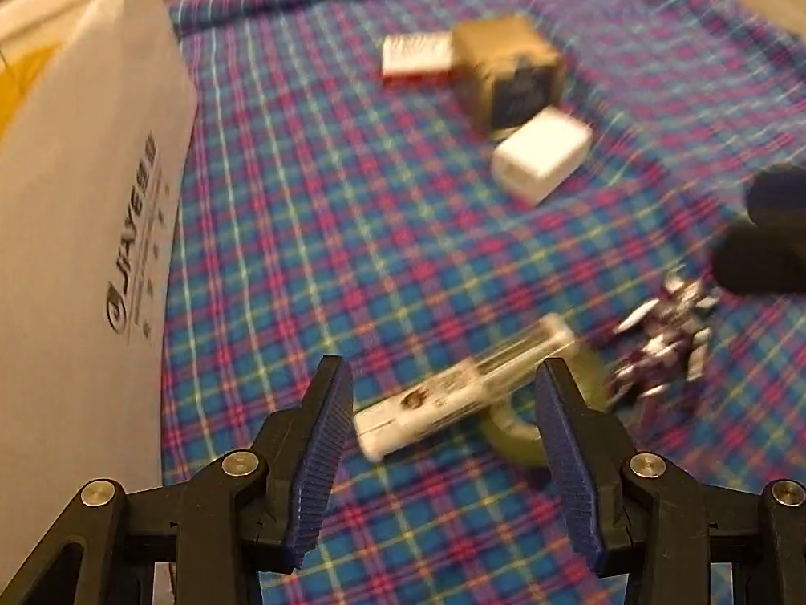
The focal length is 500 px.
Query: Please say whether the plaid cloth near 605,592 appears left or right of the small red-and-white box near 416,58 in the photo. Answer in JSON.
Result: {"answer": "right"}
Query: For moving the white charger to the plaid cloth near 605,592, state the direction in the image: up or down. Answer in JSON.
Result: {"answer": "down"}
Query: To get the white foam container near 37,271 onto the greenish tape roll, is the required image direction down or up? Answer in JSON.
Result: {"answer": "down"}
